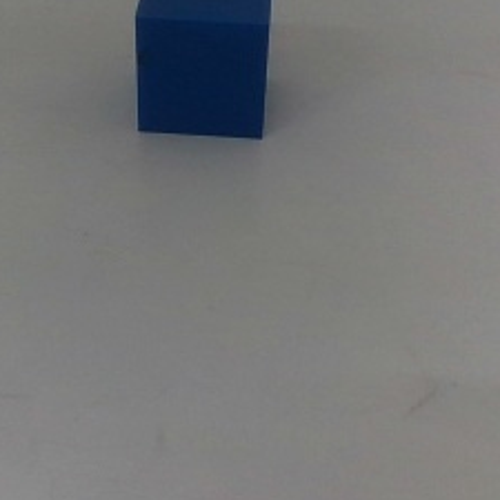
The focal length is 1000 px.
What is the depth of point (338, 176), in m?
0.40
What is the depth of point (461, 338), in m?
0.33
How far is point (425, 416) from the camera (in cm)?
30.1
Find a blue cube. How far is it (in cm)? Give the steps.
Position in the image: (207, 47)
Edges: (136, 45), (267, 53)
Span in pixels = √((267 − 136)² + (53 − 45)²) = 131 px
Real span ≈ 5.0 cm
Depth = focal length × real span ÷ span in pixels = 1000 × 5.0 ÷ 131 = 38.2 cm
